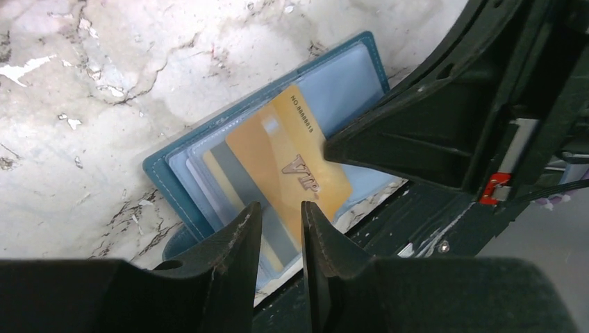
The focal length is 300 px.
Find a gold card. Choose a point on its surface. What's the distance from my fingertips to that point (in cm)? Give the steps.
Where the fingertips would meet: pixel (282, 208), depth ~ 14.9 cm
Gold card: pixel (276, 141), depth ~ 17.5 cm
Ahead = object depth - fingertip depth = 17.5 - 14.9 = 2.6 cm
Right of the fingertips ~ -0.5 cm
Down from the fingertips ~ -3.5 cm
Total distance = sqrt(ahead**2 + right**2 + down**2) = sqrt(2.6**2 + (-0.5)**2 + (-3.5)**2) = 4.4 cm
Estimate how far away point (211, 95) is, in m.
0.162
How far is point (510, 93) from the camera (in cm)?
12.8
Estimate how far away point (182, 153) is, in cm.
15.5
